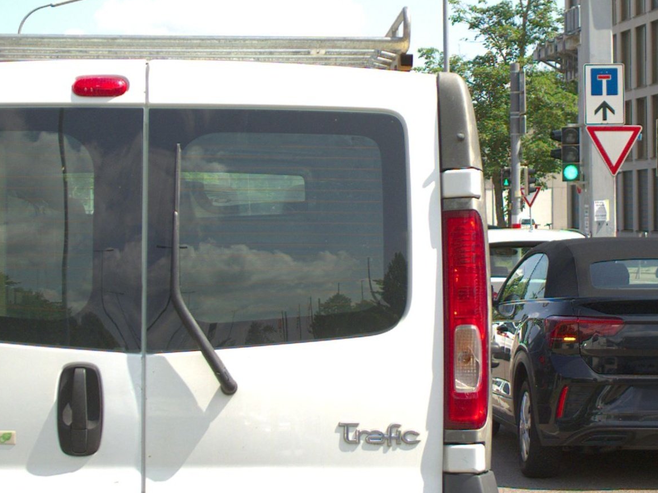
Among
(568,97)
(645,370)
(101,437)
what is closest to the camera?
(101,437)

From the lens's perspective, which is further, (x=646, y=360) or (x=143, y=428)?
(x=646, y=360)

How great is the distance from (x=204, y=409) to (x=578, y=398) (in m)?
7.07

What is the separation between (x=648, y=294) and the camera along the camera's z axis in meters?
11.7

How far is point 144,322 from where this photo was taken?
189 inches

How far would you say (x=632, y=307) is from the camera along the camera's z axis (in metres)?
11.7

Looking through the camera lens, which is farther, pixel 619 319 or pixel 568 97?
pixel 568 97

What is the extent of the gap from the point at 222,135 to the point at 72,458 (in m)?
0.89

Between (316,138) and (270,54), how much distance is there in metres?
0.31

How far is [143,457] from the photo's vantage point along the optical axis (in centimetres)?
486

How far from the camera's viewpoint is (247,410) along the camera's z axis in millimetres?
4810

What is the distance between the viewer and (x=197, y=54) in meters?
5.10

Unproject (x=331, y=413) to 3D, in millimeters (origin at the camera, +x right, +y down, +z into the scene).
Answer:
(5, 419, 4919)

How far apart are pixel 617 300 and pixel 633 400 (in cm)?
63

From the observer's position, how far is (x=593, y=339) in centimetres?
1172

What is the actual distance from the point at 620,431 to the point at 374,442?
22.1 feet

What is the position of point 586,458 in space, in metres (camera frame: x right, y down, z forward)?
(1.69, 1.38, 12.80)

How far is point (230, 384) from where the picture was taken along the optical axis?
480 cm

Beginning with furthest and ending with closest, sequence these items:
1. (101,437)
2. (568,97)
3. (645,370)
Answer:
1. (568,97)
2. (645,370)
3. (101,437)

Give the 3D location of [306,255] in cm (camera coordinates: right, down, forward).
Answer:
(-8, 3, 709)

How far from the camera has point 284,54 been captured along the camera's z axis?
16.7 feet

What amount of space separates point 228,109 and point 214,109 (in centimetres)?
4
